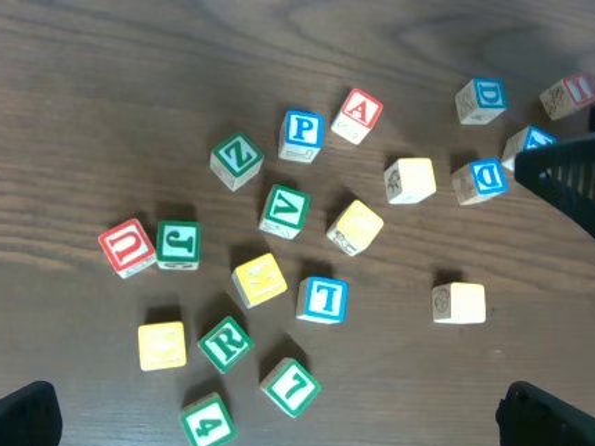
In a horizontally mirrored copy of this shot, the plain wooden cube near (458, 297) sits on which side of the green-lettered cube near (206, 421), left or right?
Left
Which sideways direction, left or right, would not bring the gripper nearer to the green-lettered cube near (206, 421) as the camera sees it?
Right
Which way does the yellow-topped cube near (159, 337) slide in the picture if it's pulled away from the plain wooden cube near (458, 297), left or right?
Left
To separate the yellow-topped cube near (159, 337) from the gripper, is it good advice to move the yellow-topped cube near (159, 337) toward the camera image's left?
Yes
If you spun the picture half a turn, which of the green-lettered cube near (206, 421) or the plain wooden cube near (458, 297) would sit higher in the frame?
The green-lettered cube
